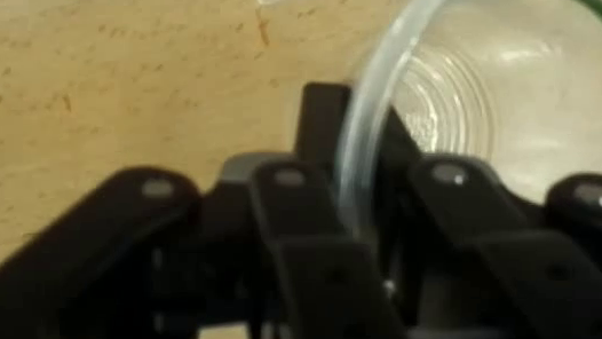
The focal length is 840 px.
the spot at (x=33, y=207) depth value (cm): 25.6
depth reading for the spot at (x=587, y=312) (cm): 9.8
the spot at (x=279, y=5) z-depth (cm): 26.7
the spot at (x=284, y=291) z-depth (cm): 10.0
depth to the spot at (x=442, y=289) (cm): 12.3
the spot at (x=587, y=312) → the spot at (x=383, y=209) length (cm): 5.3
